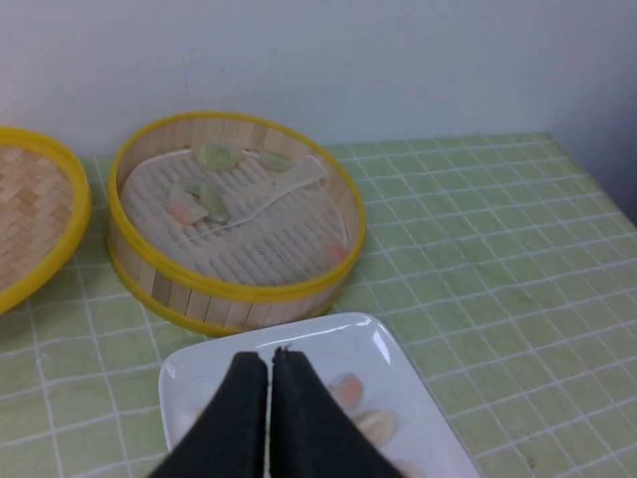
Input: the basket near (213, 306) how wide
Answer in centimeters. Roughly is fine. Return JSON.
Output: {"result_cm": 25}
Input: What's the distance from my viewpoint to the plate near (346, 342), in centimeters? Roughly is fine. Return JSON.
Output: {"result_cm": 57}
